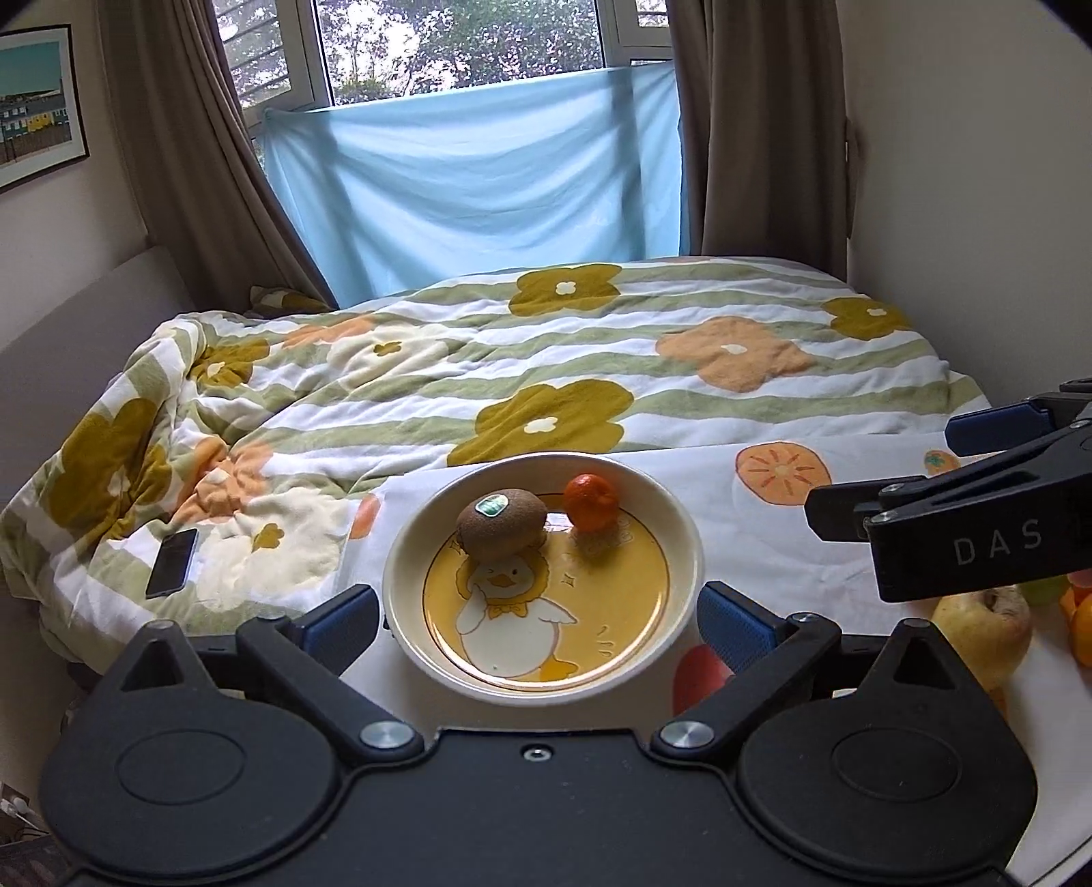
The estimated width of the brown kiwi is 43 millimetres.
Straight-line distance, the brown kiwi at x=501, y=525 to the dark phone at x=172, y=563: 632 millimetres.
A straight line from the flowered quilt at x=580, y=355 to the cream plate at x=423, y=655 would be 733 millimetres long.
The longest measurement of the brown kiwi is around 61 millimetres.
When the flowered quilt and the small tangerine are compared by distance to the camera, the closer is the small tangerine.
